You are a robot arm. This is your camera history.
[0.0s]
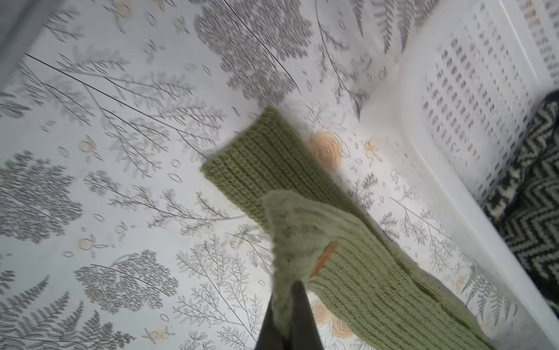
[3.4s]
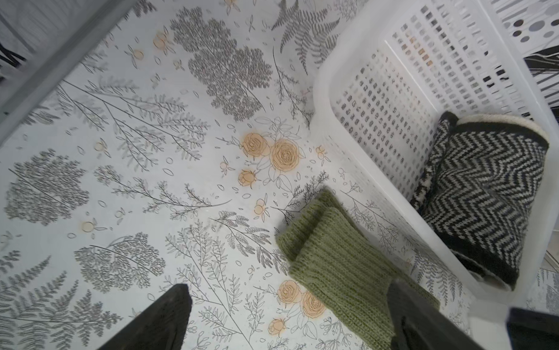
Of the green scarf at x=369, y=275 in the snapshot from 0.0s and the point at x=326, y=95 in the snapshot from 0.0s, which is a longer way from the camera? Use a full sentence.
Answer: Of the green scarf at x=369, y=275 in the snapshot from 0.0s and the point at x=326, y=95 in the snapshot from 0.0s, the camera is farther from the green scarf at x=369, y=275 in the snapshot from 0.0s.
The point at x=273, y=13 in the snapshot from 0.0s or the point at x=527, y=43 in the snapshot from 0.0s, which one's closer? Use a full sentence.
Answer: From the camera's viewpoint, the closer of the point at x=527, y=43 in the snapshot from 0.0s and the point at x=273, y=13 in the snapshot from 0.0s is the point at x=273, y=13 in the snapshot from 0.0s.
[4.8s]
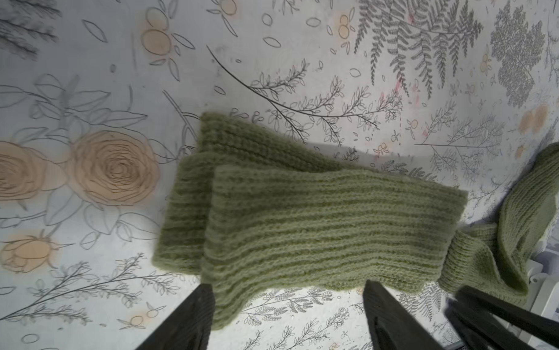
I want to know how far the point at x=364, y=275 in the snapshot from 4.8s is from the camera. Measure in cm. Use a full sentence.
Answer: The point at x=364, y=275 in the snapshot from 4.8s lies at roughly 18.8 cm from the camera.
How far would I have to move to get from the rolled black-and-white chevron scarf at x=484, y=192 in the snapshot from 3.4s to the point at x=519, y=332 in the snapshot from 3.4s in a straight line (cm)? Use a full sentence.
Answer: The distance from the rolled black-and-white chevron scarf at x=484, y=192 in the snapshot from 3.4s to the point at x=519, y=332 in the snapshot from 3.4s is 17.3 cm.
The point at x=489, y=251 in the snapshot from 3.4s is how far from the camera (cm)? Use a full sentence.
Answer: The range from the camera to the point at x=489, y=251 in the snapshot from 3.4s is 22.5 cm.
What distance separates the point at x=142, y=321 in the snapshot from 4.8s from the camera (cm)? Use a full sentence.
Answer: Measured from the camera, the point at x=142, y=321 in the snapshot from 4.8s is 13.8 cm away.
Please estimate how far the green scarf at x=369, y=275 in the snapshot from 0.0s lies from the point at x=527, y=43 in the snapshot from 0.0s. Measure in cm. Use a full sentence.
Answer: The green scarf at x=369, y=275 in the snapshot from 0.0s and the point at x=527, y=43 in the snapshot from 0.0s sit about 29.7 cm from each other.
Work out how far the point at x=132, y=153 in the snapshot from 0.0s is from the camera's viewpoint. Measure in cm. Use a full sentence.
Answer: The estimated depth of the point at x=132, y=153 in the snapshot from 0.0s from the camera is 16.6 cm.
